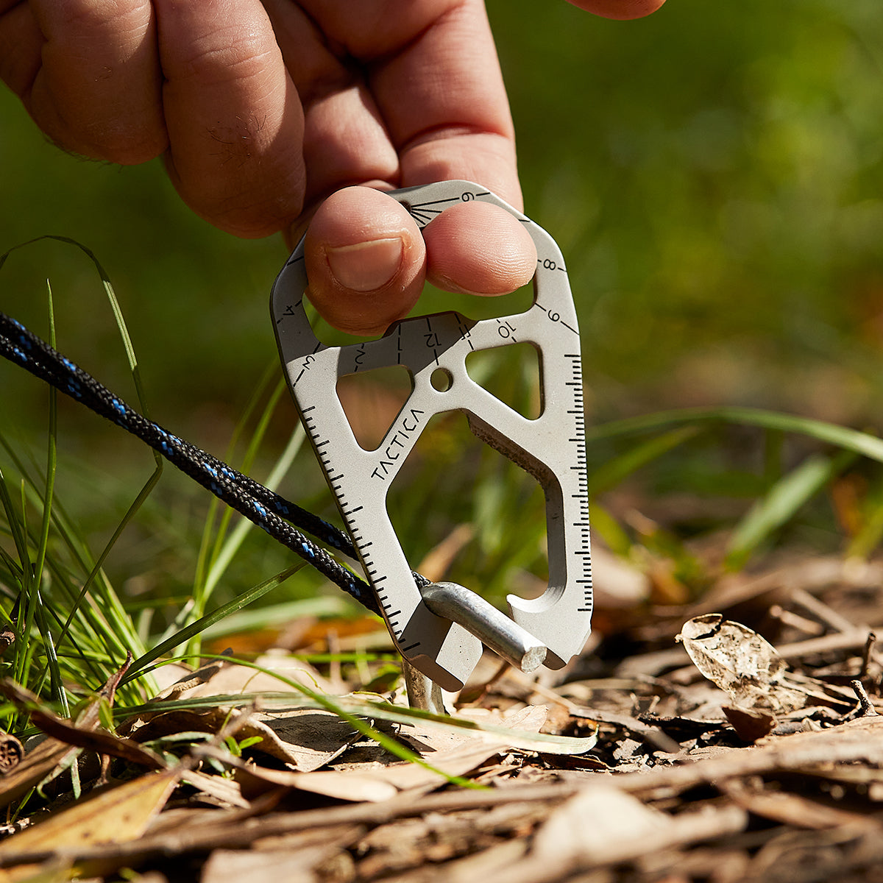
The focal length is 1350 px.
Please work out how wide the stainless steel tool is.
4.8 centimeters or so.
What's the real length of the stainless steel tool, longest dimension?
About 8.8 centimeters.
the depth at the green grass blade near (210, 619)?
23.6 centimeters.
